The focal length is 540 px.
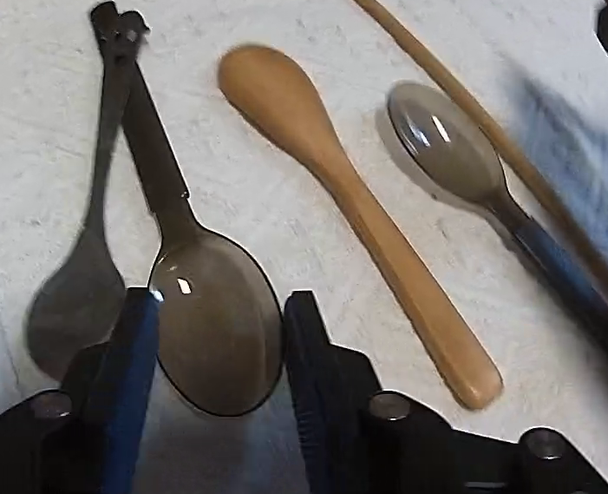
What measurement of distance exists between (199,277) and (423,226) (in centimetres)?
7.1

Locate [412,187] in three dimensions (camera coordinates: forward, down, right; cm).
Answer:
(16.9, -1.8, 3.5)

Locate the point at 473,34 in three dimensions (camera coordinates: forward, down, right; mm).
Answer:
(217, -91, 79)

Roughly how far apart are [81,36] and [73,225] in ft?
0.280

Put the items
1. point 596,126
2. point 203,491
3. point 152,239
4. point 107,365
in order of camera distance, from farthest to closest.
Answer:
point 596,126 → point 152,239 → point 203,491 → point 107,365

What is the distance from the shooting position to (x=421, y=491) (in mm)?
67

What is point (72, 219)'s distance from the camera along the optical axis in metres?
0.143

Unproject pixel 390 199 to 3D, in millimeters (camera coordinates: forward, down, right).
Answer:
(166, -14, 27)

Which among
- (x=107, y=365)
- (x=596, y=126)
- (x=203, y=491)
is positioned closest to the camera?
(x=107, y=365)

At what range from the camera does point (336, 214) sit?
0.525ft

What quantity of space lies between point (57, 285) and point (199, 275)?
1.55 inches

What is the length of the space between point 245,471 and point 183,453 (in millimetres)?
15

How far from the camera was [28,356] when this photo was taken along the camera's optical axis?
0.399 feet

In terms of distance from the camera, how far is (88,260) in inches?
5.43

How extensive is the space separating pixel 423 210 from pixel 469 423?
67mm

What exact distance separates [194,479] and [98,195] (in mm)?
85

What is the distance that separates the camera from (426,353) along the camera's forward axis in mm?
143

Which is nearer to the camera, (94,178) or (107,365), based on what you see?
(107,365)

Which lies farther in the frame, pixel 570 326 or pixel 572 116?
pixel 572 116

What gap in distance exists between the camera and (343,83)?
18.8cm

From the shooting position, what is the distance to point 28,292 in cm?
13.0

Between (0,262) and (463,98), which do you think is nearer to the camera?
(0,262)

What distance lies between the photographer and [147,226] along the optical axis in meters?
0.147
